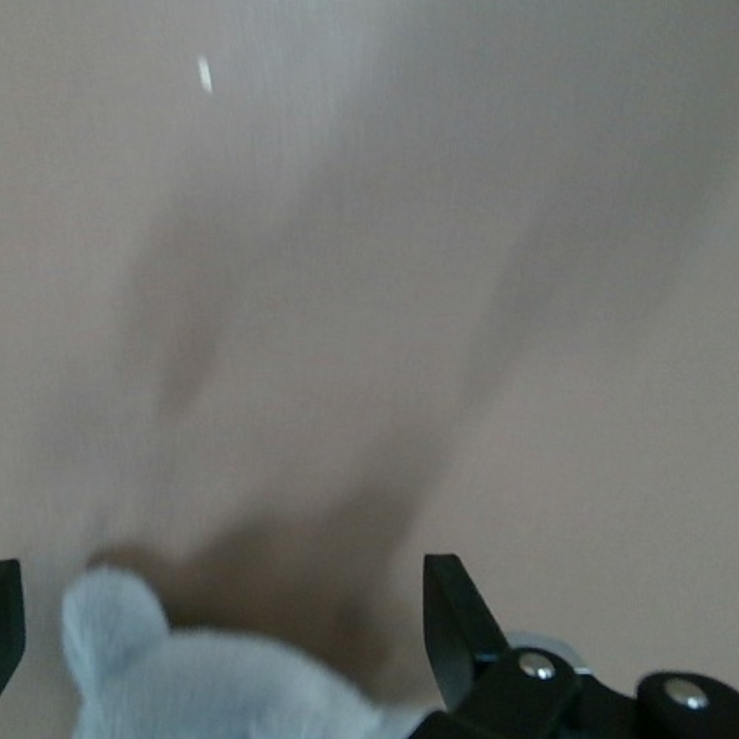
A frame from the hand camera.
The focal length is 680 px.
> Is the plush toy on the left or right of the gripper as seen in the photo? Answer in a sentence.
To grasp the plush toy, the jaws have to slide left.
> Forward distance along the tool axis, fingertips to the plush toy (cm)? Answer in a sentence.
Depth-wise, along the approach, the plush toy lies in front of the fingers by 1.4 centimeters.
